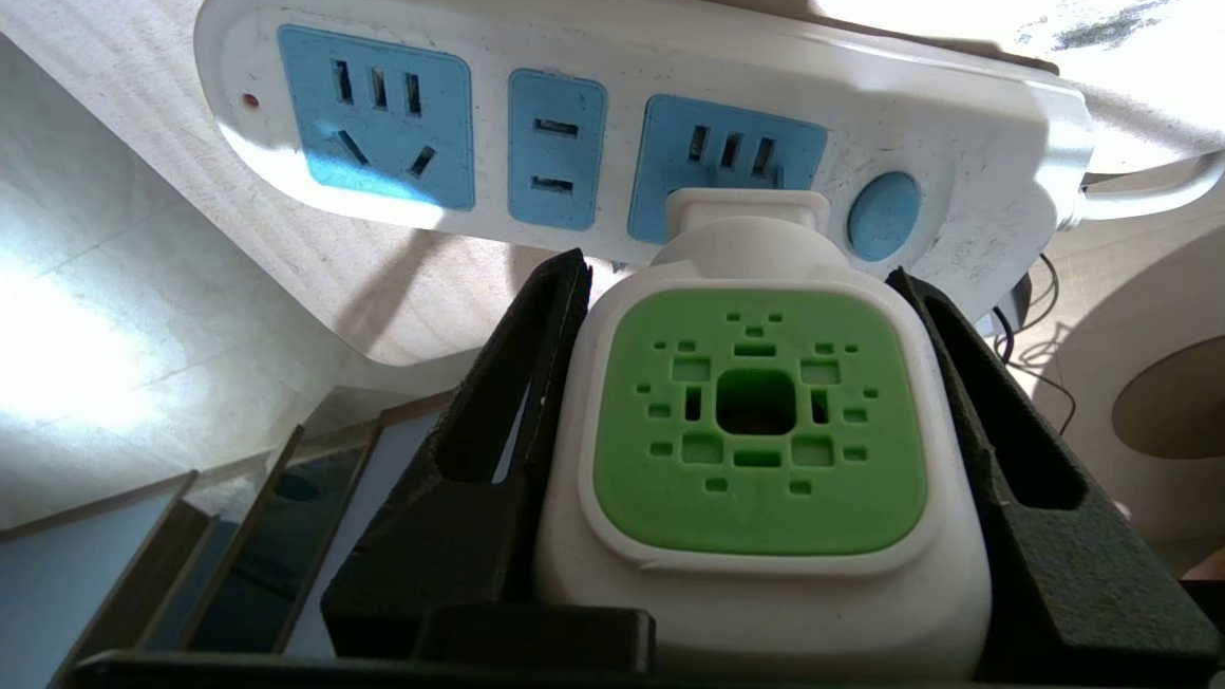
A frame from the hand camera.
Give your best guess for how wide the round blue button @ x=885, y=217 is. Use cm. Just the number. 1.5
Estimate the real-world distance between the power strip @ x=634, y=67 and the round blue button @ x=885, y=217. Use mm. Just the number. 63
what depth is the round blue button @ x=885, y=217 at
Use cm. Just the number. 15.0
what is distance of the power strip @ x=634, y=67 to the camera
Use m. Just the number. 0.132
